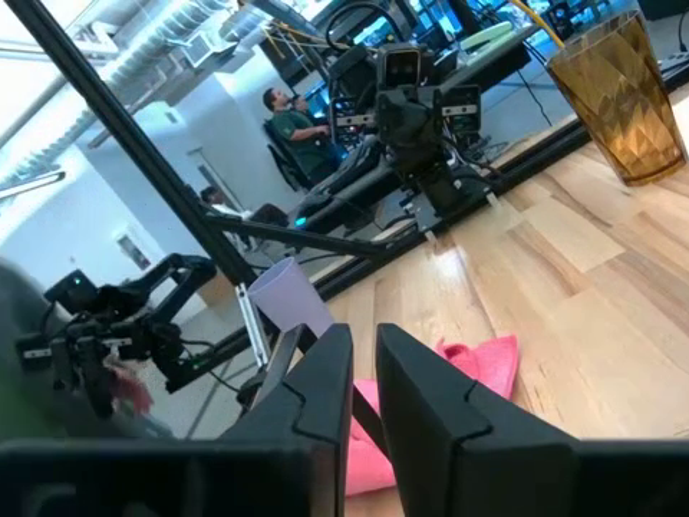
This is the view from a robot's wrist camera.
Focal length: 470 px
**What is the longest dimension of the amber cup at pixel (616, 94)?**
Somewhere around 16.8 cm.

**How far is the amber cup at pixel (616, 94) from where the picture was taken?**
44.8 cm from the camera.

